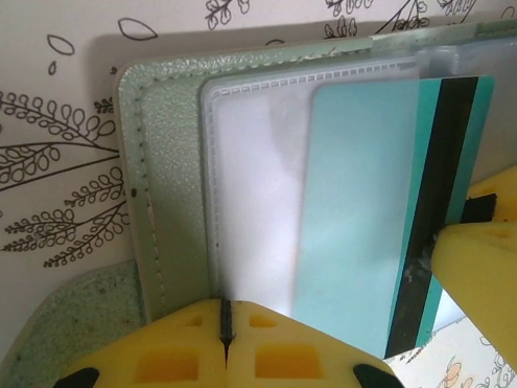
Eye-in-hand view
1. The teal credit card located at column 394, row 144 is on the left or the right of the end effector?
right
2. How much reach is still needed along the approach axis to get level with the teal credit card located at column 394, row 144? Use metres. Leave out the unit.
0.02
3. Tell me the up/down offset of the teal credit card located at column 394, row 144 relative to the end effector's line of sight in the wrist image. Use metres.
up: 0.04
